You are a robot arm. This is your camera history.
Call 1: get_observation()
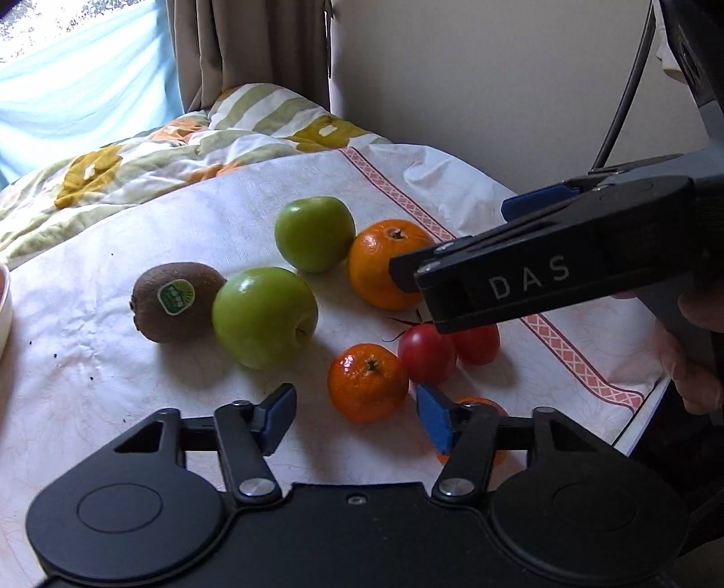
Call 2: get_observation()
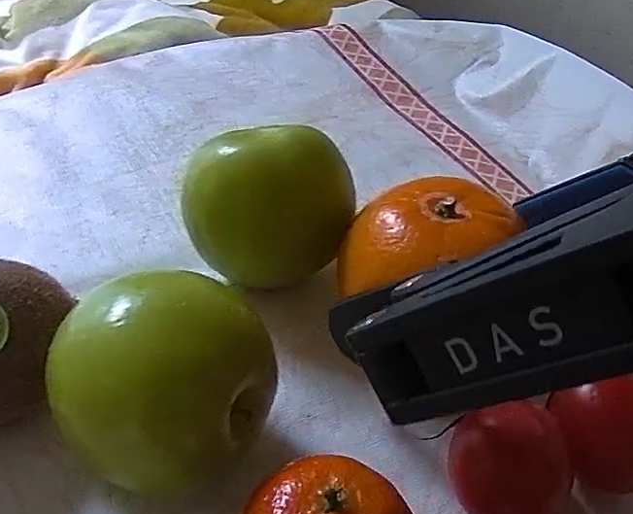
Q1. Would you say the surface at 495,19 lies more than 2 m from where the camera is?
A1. no

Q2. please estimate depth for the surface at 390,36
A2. 0.374 m

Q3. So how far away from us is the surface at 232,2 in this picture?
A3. 0.918 m

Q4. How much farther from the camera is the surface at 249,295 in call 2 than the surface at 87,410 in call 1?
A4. 0.081 m

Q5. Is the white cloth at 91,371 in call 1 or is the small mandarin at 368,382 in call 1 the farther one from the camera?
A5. the white cloth

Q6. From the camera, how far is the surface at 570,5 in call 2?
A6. 0.863 m

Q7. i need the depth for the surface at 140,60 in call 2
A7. 0.375 m

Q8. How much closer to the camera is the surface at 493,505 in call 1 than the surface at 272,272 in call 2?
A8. 0.168 m

